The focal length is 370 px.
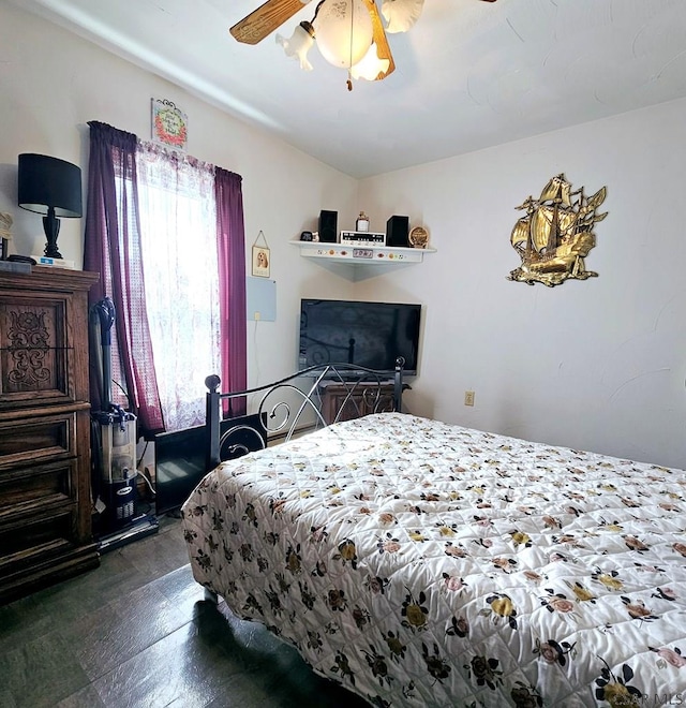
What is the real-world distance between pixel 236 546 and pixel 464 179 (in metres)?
3.07

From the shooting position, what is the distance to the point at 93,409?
6.53 feet

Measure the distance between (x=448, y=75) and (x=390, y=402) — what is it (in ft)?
7.57

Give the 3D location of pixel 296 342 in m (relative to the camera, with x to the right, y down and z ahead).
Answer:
(-0.42, -0.10, 3.31)

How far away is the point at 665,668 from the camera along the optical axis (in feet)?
2.12

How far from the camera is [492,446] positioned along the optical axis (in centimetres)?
183

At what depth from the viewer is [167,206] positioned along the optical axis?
90.2 inches

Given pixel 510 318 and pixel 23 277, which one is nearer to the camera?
pixel 23 277

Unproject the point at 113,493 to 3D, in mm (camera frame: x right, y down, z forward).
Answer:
(-1214, 738, 1940)

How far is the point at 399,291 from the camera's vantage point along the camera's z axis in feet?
11.4

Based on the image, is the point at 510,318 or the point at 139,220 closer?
the point at 139,220

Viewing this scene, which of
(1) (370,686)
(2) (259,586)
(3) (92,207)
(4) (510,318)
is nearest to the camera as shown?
(1) (370,686)

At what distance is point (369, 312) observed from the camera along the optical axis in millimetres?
3252

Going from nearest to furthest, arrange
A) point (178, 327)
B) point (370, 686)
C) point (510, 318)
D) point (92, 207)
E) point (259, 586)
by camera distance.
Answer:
1. point (370, 686)
2. point (259, 586)
3. point (92, 207)
4. point (178, 327)
5. point (510, 318)

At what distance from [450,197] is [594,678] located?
10.3ft

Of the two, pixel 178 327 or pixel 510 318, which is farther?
pixel 510 318

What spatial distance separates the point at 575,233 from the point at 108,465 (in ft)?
10.6

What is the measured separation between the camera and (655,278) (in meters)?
2.30

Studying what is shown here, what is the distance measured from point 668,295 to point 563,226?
2.54ft

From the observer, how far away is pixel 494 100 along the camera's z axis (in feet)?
7.42

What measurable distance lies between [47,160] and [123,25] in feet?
2.63

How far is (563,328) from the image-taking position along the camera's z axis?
2.64 m

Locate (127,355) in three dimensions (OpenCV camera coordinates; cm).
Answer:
(-123, 1, 209)
